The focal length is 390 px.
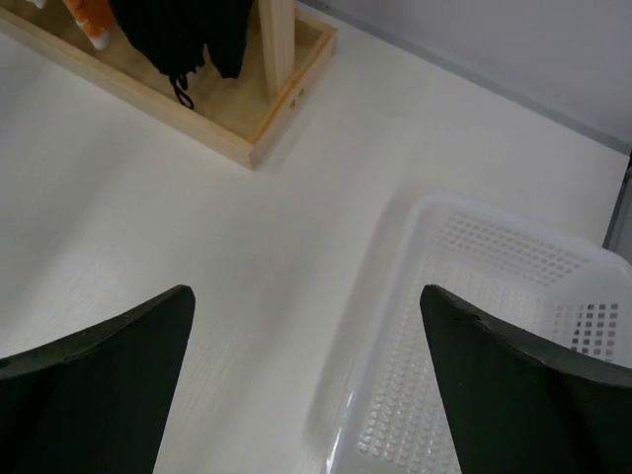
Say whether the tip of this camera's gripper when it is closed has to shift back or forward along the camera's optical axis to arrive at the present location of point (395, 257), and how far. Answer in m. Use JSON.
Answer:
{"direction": "forward", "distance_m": 0.268}

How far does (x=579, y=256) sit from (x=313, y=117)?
1.273 feet

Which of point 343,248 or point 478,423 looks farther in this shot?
point 343,248

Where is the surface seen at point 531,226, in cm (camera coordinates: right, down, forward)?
(24.3, -1.5, 43.2)

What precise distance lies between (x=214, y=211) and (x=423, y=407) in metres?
0.36

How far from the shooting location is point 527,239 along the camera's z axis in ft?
1.45

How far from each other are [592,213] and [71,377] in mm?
660

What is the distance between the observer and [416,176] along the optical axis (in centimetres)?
55.5

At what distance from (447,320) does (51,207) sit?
0.56 meters

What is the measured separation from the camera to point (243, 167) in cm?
54.3

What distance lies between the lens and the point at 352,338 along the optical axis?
0.49 meters

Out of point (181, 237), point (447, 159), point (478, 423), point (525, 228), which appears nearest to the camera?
point (478, 423)

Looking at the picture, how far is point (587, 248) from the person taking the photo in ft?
1.41

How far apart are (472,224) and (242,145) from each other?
0.30 metres

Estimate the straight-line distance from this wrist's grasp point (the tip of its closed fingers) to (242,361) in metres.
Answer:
0.36

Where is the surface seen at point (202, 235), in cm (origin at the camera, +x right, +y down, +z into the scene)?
(-15.0, -0.6, 51.3)

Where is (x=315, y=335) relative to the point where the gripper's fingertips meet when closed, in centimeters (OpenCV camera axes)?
(0.3, 9.9, 33.6)

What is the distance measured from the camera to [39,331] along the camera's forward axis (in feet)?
1.54

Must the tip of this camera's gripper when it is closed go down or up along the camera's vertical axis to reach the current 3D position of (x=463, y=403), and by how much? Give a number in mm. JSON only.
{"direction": "down", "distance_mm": 26}

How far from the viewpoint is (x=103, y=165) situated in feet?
1.75

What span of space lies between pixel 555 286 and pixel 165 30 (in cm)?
55.3

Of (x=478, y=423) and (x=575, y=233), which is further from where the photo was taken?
(x=575, y=233)

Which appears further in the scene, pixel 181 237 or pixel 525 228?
pixel 181 237

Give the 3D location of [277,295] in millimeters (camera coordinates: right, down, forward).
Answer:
(-48, 71, 496)

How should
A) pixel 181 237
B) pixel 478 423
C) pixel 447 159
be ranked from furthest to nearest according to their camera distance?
pixel 447 159
pixel 181 237
pixel 478 423

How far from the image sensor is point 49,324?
47.1 centimetres

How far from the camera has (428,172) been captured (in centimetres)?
55.7
